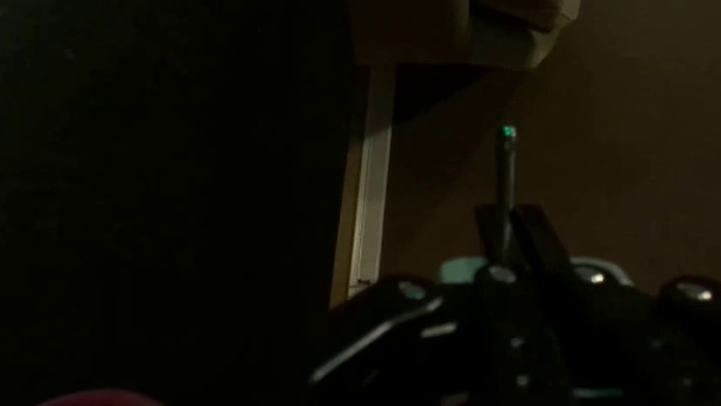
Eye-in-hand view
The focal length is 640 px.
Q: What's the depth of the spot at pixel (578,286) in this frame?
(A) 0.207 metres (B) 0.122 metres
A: B
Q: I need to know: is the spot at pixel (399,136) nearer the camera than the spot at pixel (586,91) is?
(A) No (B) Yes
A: A
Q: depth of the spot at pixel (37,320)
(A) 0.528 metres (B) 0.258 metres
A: B
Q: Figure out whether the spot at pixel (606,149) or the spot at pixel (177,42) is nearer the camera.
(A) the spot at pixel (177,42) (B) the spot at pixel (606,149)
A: A
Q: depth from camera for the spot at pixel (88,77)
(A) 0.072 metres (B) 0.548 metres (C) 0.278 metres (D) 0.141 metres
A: C
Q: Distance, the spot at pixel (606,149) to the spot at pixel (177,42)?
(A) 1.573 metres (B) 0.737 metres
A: A
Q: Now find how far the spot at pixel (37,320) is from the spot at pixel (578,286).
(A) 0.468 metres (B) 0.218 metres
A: B
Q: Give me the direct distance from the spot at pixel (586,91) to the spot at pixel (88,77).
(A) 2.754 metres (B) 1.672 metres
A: B
